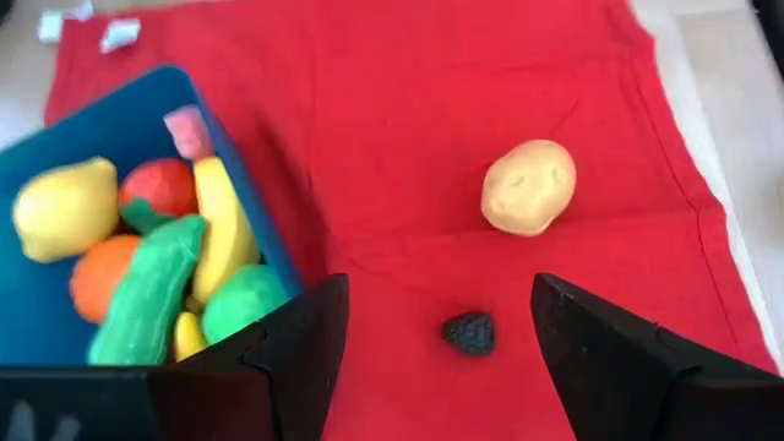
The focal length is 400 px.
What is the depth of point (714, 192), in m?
0.222
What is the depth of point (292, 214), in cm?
24.9
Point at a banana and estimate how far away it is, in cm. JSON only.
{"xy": [223, 239], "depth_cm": 21.3}
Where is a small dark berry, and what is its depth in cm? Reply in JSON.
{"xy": [468, 331], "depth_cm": 19.6}
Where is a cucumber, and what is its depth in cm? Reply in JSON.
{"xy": [153, 288], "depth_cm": 19.0}
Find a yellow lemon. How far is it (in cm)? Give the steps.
Position in the image: (65, 208)
Edges: (57, 168), (80, 254)
Size in the image = √((80 − 57)² + (254 − 168)²) = 89 px
Actual size ≈ 4.9 cm
Depth = focal length × actual size ÷ size in the image = 400 × 4.9 ÷ 89 = 22.0 cm
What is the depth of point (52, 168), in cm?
22.7
